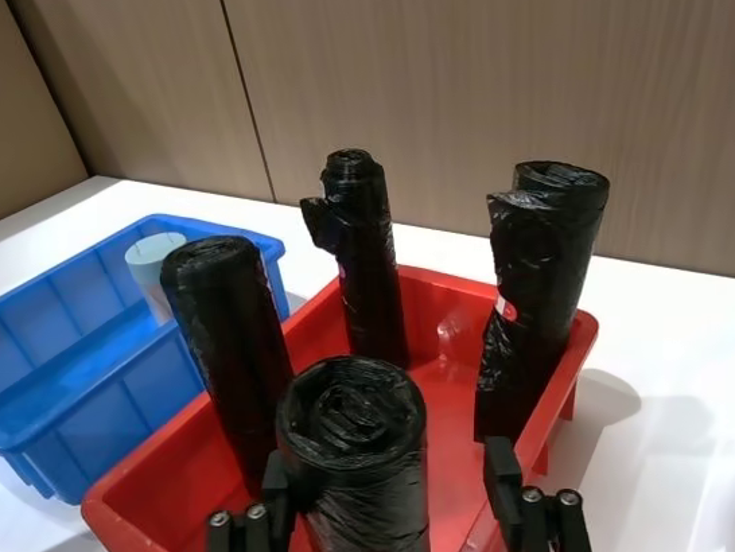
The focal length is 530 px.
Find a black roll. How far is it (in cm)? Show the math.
Location: (354, 444)
Endpoints: (280, 470), (426, 467)
Size in pixels = √((426 - 280)² + (470 - 467)²) = 146 px
Actual size ≈ 4.2 cm
Depth = focal length × actual size / size in pixels = 530 × 4.2 / 146 = 15.2 cm
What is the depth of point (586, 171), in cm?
26.1
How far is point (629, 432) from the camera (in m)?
0.327
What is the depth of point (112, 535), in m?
0.230
